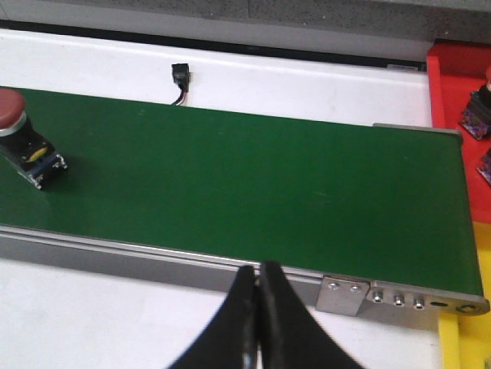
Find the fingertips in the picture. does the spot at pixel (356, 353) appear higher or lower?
lower
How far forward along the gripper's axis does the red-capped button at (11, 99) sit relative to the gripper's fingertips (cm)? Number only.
19.2
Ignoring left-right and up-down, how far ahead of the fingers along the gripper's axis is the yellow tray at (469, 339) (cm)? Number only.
16.1
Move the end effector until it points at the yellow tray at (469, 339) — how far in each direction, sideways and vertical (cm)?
16.5 right, 15.6 down
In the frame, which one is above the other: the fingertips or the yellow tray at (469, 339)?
the fingertips
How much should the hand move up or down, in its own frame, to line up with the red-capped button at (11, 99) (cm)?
2.7 up
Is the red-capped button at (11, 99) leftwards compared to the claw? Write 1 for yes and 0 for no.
1
